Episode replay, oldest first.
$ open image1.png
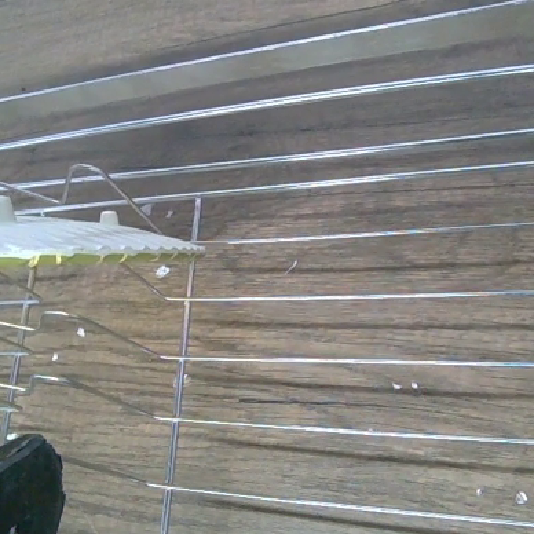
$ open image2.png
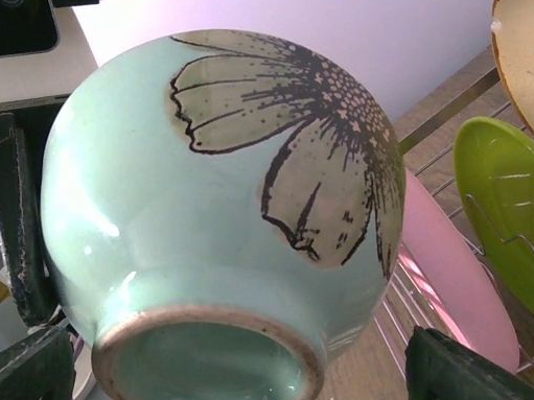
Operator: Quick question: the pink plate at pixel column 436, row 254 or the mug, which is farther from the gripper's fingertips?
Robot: the pink plate
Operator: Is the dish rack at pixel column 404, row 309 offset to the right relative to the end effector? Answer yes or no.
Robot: yes
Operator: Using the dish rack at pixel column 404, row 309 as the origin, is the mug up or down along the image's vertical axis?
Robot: up
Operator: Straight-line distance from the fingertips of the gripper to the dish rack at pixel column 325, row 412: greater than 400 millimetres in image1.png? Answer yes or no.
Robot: no
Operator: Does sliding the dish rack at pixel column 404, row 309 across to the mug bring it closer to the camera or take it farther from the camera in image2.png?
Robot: closer
